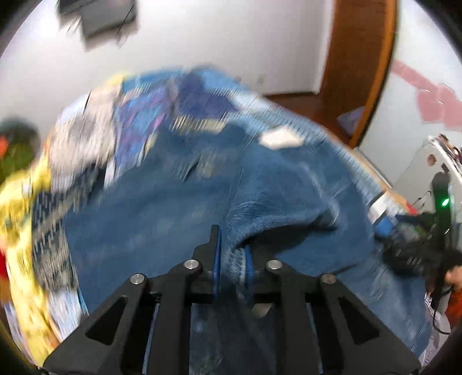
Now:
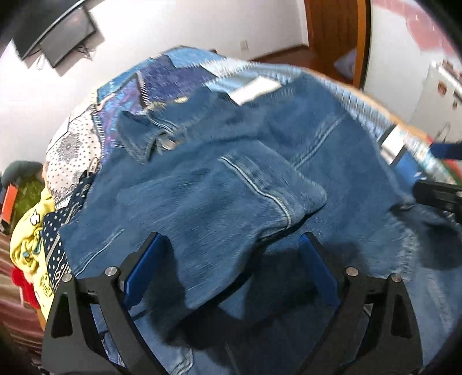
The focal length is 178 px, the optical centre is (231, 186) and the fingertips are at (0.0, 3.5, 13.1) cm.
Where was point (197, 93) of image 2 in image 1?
[231, 128]
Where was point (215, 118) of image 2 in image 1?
[249, 159]
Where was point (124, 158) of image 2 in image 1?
[157, 169]
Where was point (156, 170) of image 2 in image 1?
[193, 191]
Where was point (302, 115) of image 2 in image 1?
[320, 176]
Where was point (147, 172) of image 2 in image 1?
[183, 190]
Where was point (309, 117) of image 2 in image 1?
[325, 179]
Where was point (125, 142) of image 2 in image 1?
[162, 156]
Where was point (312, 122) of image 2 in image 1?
[327, 184]
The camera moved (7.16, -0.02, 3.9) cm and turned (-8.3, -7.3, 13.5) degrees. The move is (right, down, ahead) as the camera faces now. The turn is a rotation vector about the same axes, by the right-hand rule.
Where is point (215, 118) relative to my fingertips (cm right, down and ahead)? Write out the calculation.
In image 1: (249, 159)
Lens distortion: small
Corrected for the turn = (249, 159) rotated by (8.3, 7.3, -13.5) degrees = (263, 125)
Disparity in x = 263 − 215 = 48 px
Pixels from centre = 263 − 231 = 32 px
Depth = (focal length × move right − pixels from centre × move ahead) / disparity = (178 × 7.16 − 32 × 3.9) / 48 = (1274.48 − 124.8) / 48 = 1149.68 / 48 = 24.0 cm
Right of the camera ≈ -2.2 cm
Down from the camera ≈ -9.7 cm
From the fingertips = (right, down, depth) − fingertips = (-2.2, -9.7, 24.0) − (0.0, 3.5, 13.1) = (-2.2, -13.2, 10.9) cm
Would closing now pinch that exact spot? no
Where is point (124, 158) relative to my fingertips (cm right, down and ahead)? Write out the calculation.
In image 1: (157, 169)
Lens distortion: too large to triangulate
Depth ≈ 22.8 cm
Right of the camera ≈ -16.0 cm
Down from the camera ≈ -4.2 cm
From the fingertips = (right, down, depth) − fingertips = (-16.0, -4.2, 22.8) − (0.0, 3.5, 13.1) = (-16.0, -7.7, 9.7) cm
Would closing now pinch that exact spot? no
